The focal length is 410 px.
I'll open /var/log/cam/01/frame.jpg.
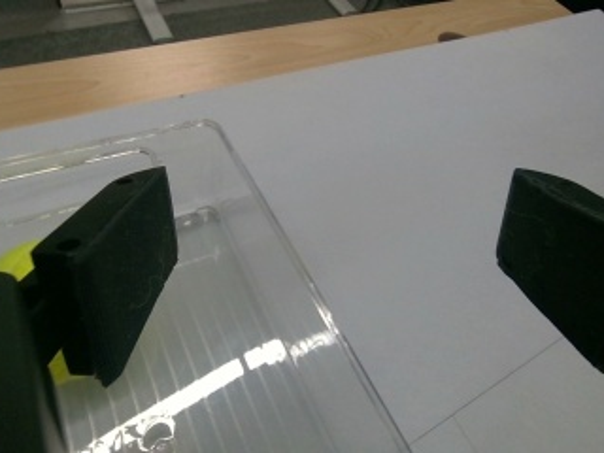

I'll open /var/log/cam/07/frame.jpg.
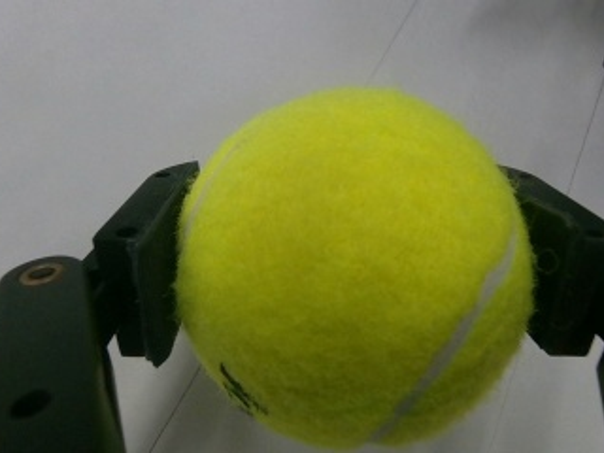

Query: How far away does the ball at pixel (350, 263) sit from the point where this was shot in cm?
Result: ~4.7cm
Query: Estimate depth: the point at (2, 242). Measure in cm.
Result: ~12.4cm
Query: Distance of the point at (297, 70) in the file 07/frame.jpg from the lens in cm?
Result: ~16.2cm
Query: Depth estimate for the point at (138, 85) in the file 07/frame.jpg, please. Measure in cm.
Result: ~14.8cm
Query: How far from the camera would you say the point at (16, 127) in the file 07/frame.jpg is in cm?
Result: ~13.6cm
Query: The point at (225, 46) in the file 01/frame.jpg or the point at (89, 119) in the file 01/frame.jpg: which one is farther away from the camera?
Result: The point at (225, 46) in the file 01/frame.jpg
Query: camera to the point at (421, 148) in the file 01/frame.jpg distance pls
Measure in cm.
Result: ~34.5cm
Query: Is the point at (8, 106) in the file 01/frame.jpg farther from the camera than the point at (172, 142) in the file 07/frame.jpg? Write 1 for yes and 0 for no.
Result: 1
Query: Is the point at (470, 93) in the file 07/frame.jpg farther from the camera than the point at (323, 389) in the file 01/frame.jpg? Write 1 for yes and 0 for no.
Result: 0
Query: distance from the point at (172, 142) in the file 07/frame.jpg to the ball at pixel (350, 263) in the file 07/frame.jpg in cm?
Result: ~11.4cm
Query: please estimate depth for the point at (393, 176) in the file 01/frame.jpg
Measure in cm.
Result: ~32.2cm
